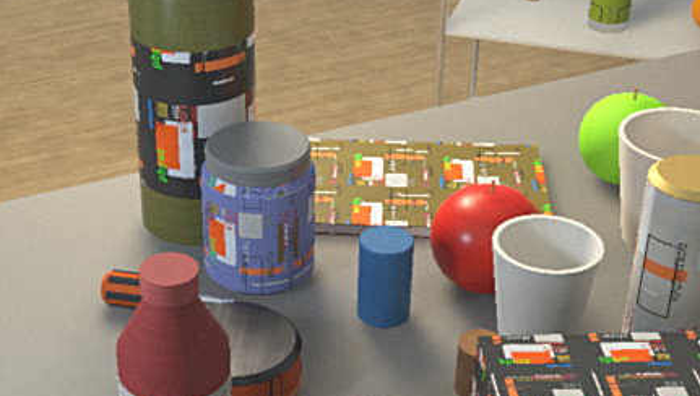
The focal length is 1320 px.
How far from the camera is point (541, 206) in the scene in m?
1.00

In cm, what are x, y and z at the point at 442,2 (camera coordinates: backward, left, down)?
(-198.0, -13.6, -29.0)

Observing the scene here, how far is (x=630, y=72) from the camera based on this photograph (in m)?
1.24

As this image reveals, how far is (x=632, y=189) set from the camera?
0.95 metres

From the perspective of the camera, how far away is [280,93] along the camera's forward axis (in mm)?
2928

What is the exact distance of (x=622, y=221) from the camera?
98.0 cm

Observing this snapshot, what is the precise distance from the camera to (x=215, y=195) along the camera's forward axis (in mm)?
876

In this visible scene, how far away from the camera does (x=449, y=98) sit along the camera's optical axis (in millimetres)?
2923

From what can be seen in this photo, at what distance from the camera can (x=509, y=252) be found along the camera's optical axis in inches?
34.00
